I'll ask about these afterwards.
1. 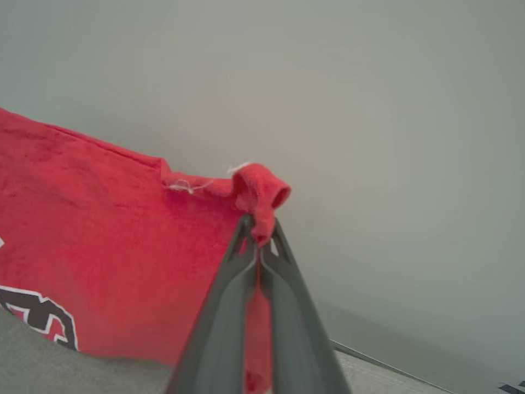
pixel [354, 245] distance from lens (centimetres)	36.6
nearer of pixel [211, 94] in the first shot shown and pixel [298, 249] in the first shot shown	pixel [211, 94] in the first shot shown
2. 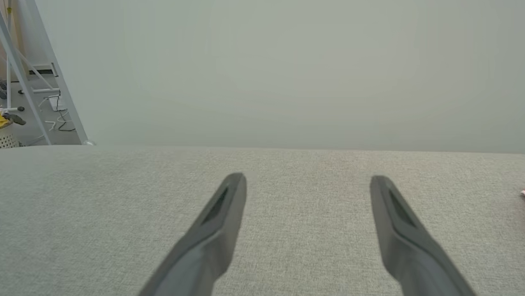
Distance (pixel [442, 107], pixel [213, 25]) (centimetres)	49.6
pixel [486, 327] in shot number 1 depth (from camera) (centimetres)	37.7
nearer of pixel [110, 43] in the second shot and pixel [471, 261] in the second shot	pixel [471, 261] in the second shot
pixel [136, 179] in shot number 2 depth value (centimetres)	43.3
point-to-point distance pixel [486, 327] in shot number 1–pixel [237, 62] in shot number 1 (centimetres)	47.5
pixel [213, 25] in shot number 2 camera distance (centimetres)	66.0
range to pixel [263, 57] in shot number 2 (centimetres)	66.1
